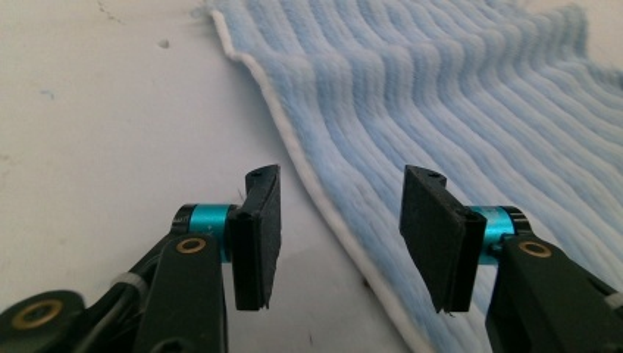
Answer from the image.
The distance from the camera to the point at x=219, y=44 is 18.0 cm.
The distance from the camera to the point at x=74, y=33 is 16.4 cm.
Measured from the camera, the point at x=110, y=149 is 12.9 cm away.
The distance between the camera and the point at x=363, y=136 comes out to 15.9 cm.
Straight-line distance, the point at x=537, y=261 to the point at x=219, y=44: 17.7 cm.
